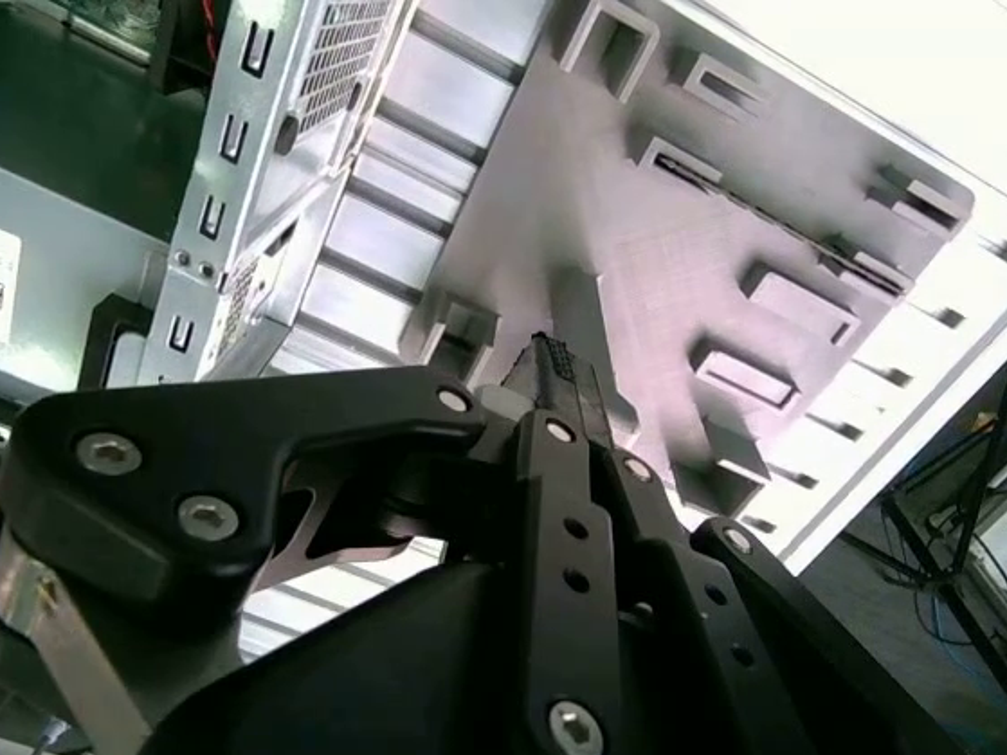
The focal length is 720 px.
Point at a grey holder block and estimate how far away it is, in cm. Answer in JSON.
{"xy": [793, 301], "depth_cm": 35.4}
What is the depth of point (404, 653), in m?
0.07
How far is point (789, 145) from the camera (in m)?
0.32
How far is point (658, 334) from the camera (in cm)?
37.6
